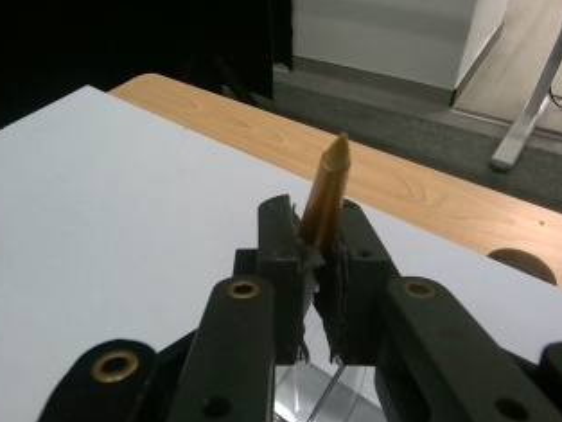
Q1. Out of the brown pencil near 327,189 and the point at 122,139, which one is the farther away? Return JSON.
A1. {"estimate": "point at 122,139"}

Q2. In this picture, how far from the camera is the point at 110,146? In cm, please. Return JSON.
A2. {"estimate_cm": 41.7}

Q3. Determine whether the point at 214,329 is located at a distance greater than 10 centimetres from the camera. Return JSON.
A3. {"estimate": false}

Q4. So how far away from us is the point at 444,83 in this picture? In cm, please. Return JSON.
A4. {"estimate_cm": 150.9}

Q5. I need to know which is nearer the camera, the point at 228,24 or the point at 219,327. Return JSON.
A5. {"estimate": "point at 219,327"}

